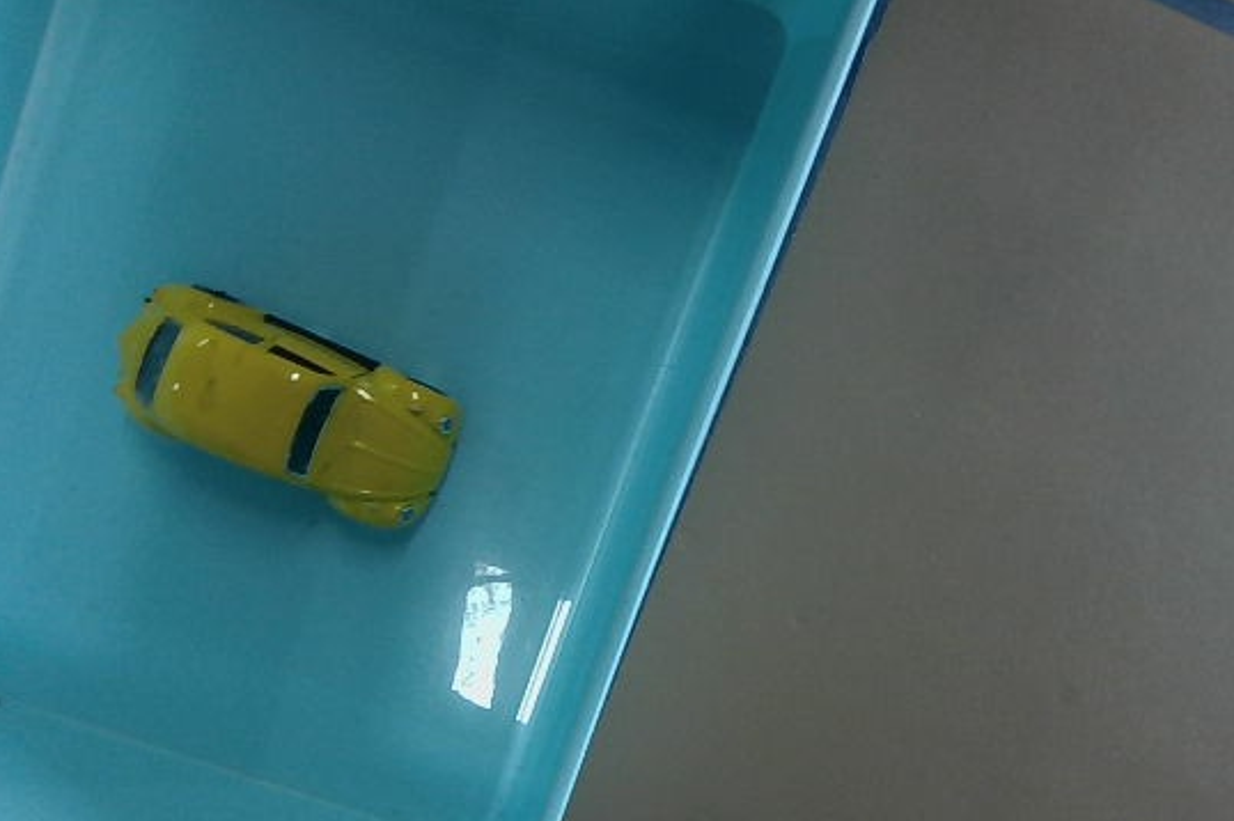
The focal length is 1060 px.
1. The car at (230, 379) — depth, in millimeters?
311 millimeters, roughly.
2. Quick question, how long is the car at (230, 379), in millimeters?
It measures roughly 105 millimeters.
